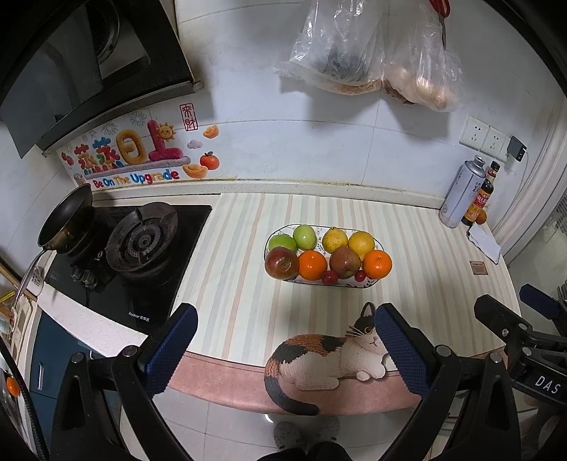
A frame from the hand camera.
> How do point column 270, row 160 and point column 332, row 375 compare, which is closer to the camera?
point column 332, row 375
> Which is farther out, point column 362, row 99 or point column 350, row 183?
point column 350, row 183
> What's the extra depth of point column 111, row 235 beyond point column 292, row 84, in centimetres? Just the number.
10.4
